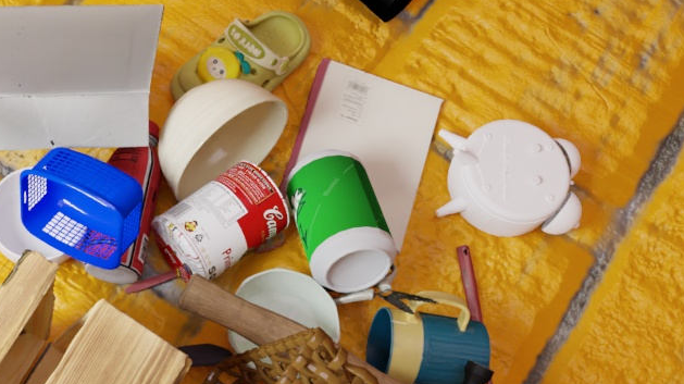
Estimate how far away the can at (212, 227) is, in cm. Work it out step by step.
Edge pixels: (167, 259), (277, 186)
Physical size parallel to the image plane ≈ 13.7 cm
Size in pixels = √((277 - 167)² + (259 - 186)²) = 132 px
Focal length ≈ 1000 px
Depth = focal length × physical size / size in pixels = 1000 × 13.7 / 132 = 103.8 cm
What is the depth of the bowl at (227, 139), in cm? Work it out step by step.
Edge pixels: (159, 162), (286, 104)
Physical size parallel to the image plane ≈ 14.7 cm
Size in pixels = √((286 - 159)² + (162 - 104)²) = 140 px
Depth = focal length × physical size / size in pixels = 1000 × 14.7 / 140 = 105.0 cm
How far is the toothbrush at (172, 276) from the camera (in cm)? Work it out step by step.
Edge pixels: (125, 292), (285, 238)
Physical size parallel to the image plane ≈ 18.0 cm
Size in pixels = √((285 - 125)² + (292 - 238)²) = 169 px
Depth = focal length × physical size / size in pixels = 1000 × 18.0 / 169 = 106.5 cm
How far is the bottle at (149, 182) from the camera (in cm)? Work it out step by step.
Edge pixels: (151, 122), (114, 284)
Physical size parallel to the image plane ≈ 17.6 cm
Size in pixels = √((151 - 114)² + (284 - 122)²) = 166 px
Depth = focal length × physical size / size in pixels = 1000 × 17.6 / 166 = 106.0 cm
